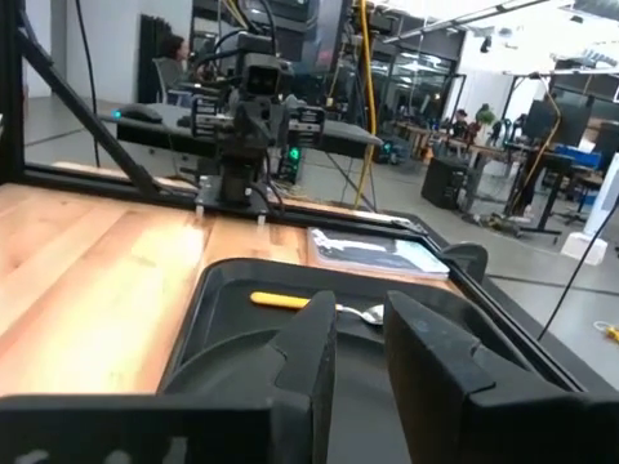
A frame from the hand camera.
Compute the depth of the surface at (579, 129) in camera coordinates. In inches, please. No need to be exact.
160 inches.
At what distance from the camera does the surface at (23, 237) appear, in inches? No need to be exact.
21 inches.
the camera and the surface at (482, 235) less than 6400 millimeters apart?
Yes.
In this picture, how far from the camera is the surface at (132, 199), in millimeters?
723 millimeters.
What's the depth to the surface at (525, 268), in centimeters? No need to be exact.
343 centimeters.
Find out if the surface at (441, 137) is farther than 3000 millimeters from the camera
Yes.
